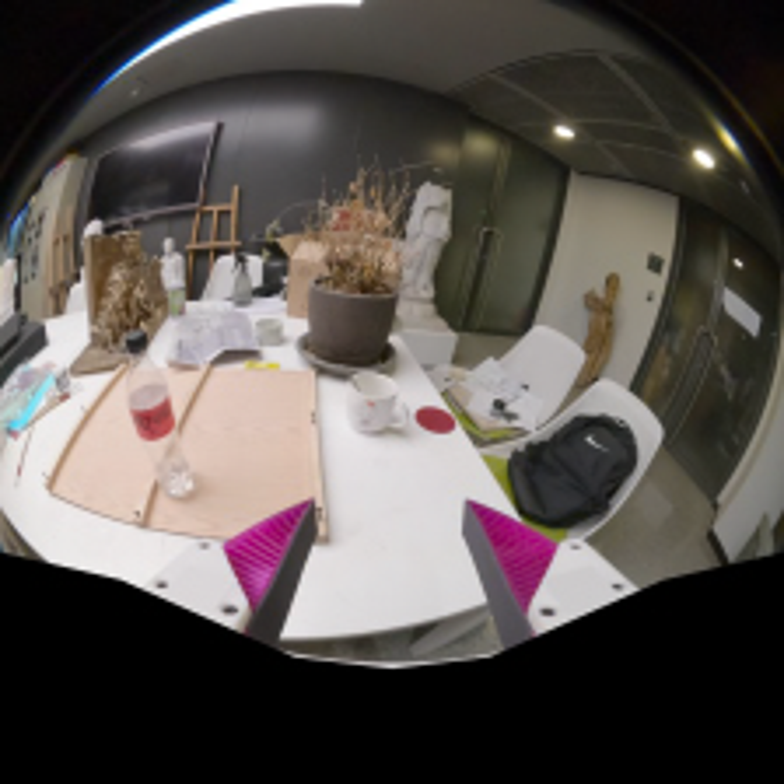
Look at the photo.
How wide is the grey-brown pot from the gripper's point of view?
195 mm
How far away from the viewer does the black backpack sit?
796 mm
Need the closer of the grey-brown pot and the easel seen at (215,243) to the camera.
the grey-brown pot
